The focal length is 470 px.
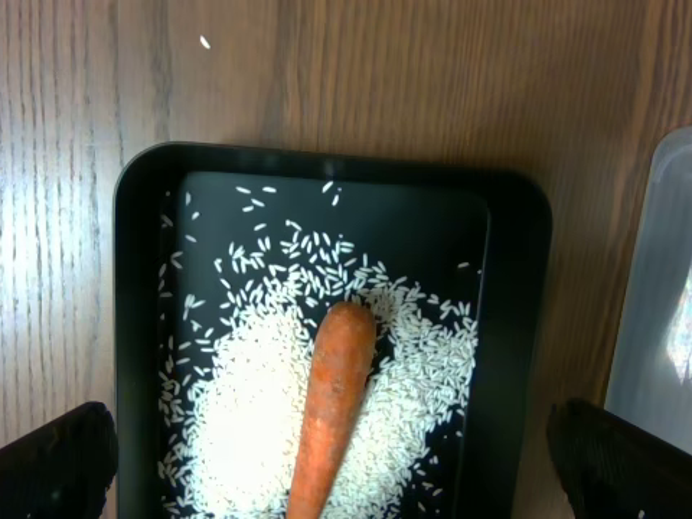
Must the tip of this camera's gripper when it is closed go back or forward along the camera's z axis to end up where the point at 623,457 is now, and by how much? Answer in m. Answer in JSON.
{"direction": "back", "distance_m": 0.020}

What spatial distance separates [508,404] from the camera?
0.786 feet

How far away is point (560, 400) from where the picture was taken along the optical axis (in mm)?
277

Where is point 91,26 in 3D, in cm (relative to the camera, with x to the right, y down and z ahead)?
(-11.3, -10.3, 20.2)

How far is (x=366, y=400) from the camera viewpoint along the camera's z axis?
250 mm

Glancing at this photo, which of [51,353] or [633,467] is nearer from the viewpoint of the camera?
[633,467]

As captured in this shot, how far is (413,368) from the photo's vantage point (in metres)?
0.253

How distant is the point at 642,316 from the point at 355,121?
0.624 ft

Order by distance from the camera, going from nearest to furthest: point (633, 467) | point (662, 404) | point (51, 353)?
point (633, 467), point (51, 353), point (662, 404)

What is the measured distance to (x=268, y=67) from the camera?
21.9cm

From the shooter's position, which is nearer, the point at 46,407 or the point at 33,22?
the point at 33,22

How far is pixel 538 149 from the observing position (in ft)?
0.820

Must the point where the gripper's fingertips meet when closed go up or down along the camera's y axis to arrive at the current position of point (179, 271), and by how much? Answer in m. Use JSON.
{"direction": "up", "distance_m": 0.028}

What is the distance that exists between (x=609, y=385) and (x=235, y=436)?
0.713ft

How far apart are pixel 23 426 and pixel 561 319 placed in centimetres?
29.0

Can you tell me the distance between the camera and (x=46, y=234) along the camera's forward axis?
0.213 metres

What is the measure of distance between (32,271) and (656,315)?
0.316m

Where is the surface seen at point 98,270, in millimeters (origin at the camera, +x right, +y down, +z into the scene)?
(-119, 5, 220)

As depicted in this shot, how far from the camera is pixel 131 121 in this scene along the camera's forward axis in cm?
21.1

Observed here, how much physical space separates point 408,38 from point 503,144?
0.073 m

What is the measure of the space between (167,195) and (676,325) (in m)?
0.259

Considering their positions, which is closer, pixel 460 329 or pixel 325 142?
pixel 325 142

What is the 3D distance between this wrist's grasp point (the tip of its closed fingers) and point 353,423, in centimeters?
14.6

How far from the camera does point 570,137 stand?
252 millimetres

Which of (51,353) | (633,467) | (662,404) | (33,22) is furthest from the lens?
(662,404)

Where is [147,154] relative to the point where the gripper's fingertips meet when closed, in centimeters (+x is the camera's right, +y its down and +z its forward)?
(-7.2, -7.4, 8.1)

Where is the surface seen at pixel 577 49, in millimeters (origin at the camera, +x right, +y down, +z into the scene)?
(120, -109, 245)
